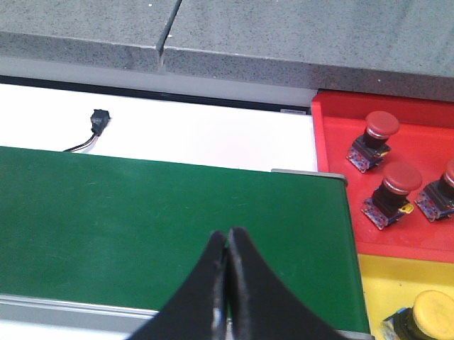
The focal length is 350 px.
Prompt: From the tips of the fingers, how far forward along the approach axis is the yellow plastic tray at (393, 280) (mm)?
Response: Along the gripper's pointing direction, the yellow plastic tray at (393, 280) lies ahead of the fingertips by 200 mm.

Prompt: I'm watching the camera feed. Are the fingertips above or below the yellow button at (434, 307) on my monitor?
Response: In the picture, the fingertips are above the yellow button at (434, 307).

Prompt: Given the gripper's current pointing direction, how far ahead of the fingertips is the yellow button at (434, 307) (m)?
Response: The remaining forward travel before the fingers are even with the yellow button at (434, 307) is 0.12 m.

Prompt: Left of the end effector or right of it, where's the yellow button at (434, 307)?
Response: The side of the gripper that the yellow button at (434, 307) is on is the right.

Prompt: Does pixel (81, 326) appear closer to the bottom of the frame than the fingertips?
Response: Yes.

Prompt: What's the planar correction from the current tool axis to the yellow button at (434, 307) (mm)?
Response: Aligning the claw with the yellow button at (434, 307) in the gripper's own frame takes 158 mm right and 130 mm down.

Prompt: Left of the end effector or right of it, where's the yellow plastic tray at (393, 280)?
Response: In this image, the yellow plastic tray at (393, 280) sits on the gripper's right.

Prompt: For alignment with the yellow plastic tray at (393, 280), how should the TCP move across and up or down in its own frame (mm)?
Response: The sideways and vertical offset from the gripper's axis to the yellow plastic tray at (393, 280) is 169 mm right and 170 mm down.

